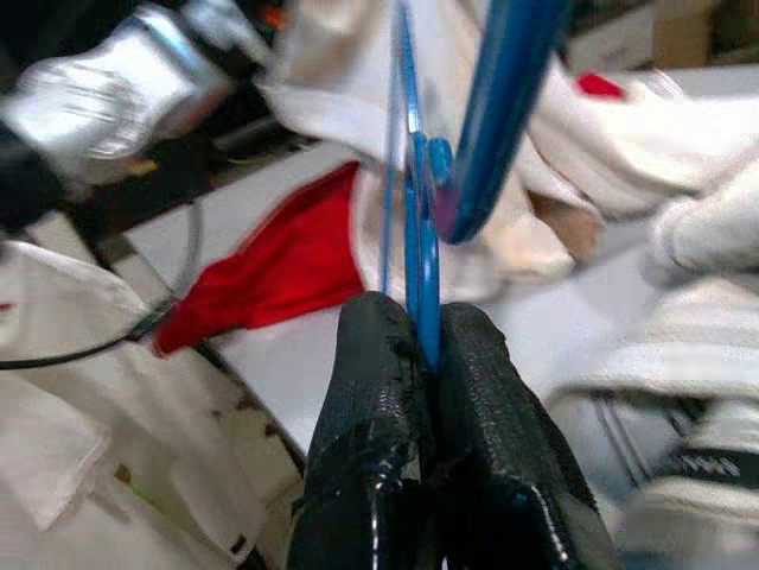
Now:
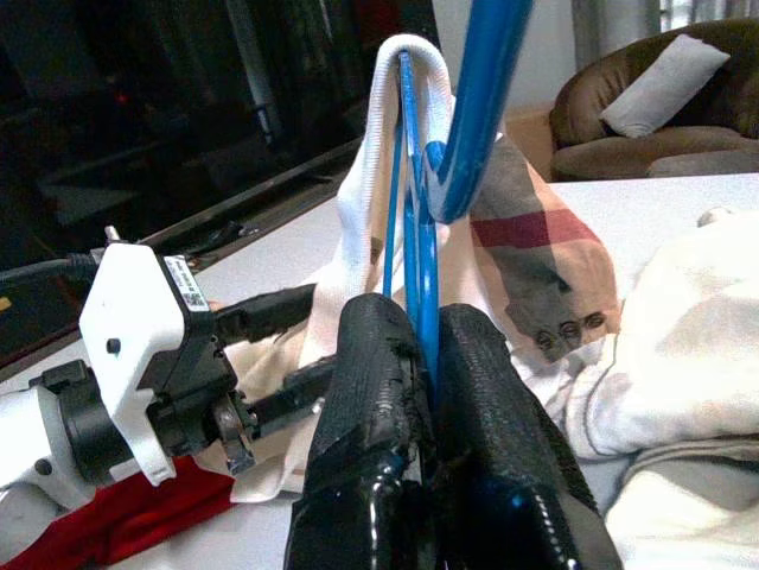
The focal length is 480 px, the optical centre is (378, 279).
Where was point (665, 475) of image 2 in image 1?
[737, 272]
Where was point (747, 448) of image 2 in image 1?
out of view
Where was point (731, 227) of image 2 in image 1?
out of view
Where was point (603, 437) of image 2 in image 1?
[683, 246]
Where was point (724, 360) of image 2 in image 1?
out of view
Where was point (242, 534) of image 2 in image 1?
hidden
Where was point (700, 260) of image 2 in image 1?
out of view
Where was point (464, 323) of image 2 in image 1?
on the gripper
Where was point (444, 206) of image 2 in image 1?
on the gripper
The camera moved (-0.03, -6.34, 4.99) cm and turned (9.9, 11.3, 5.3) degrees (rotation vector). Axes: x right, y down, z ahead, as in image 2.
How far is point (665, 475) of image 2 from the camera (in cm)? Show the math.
Same point in image 1: (737, 272)
Lens distortion: small
Corrected for the turn = (737, 272) rotated by (-9.9, -11.3, -5.3) degrees = (610, 326)
Parallax in y = 326 - 475 = -149 px
Pixels from centre = 326 - 279 = 47 px
Depth = (focal length * move down - pixels from centre * move ahead) / parallax = (480 * (-6.34) - 47 * 4.99) / (-149) = (-3043.2 - 234.53) / (-149) = -3277.73 / (-149) = 22.0 cm
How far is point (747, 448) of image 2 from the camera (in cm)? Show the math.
Same point in image 1: out of view, so can't triangulate
Depth by eye ≈ 20.2 cm
